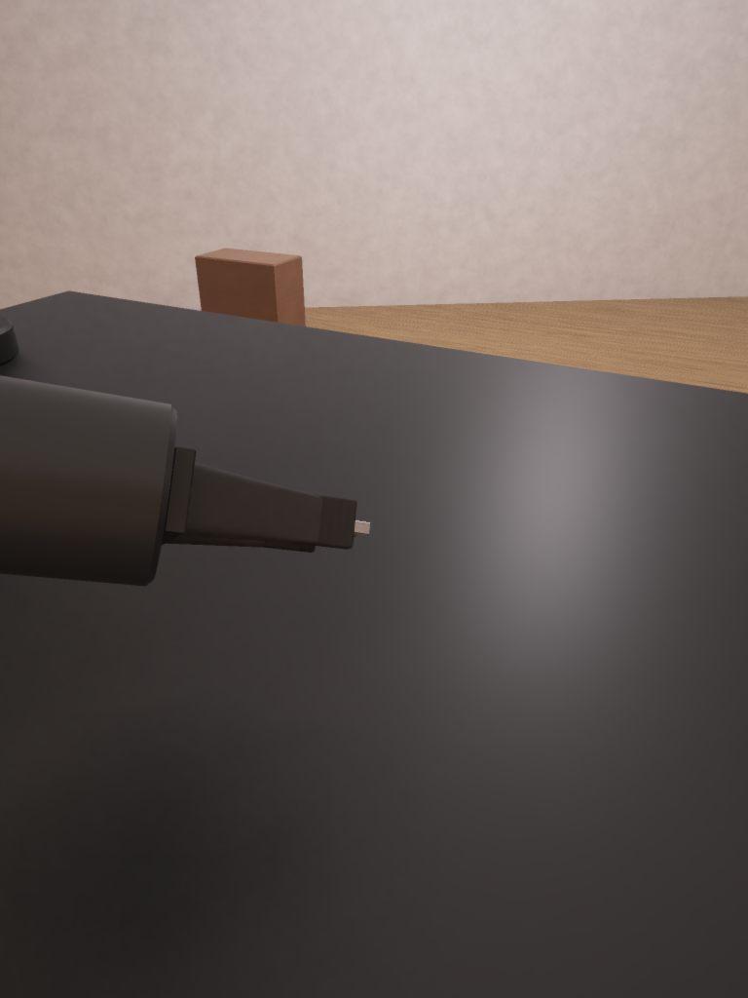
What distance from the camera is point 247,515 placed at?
22.5 cm

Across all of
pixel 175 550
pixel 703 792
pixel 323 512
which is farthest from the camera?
pixel 175 550

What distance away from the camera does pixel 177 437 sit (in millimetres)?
572

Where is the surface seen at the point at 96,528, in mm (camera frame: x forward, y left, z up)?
(187, 73, -8)

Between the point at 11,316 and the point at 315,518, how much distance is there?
81.1cm

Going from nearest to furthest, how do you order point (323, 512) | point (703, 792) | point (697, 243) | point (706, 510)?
point (323, 512) < point (703, 792) < point (706, 510) < point (697, 243)

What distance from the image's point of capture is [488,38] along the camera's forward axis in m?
2.965

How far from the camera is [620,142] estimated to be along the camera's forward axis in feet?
10.511

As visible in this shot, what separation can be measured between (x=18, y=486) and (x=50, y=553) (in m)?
0.020

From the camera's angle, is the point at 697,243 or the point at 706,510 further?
the point at 697,243

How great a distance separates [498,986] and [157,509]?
0.178 meters

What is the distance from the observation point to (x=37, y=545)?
0.185 meters

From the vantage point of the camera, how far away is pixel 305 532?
0.791 feet

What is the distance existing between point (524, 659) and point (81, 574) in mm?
222

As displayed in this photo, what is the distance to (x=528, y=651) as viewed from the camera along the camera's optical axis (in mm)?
350

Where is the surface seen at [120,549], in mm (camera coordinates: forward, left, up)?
(191, 68, -13)

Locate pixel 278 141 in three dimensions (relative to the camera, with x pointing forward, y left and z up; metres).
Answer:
(3.092, 0.418, 1.555)

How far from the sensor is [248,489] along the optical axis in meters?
0.225

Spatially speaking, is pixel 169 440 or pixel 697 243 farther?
pixel 697 243

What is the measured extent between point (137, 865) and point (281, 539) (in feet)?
0.428

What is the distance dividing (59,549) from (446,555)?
0.269 m

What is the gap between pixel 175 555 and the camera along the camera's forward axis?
425 mm
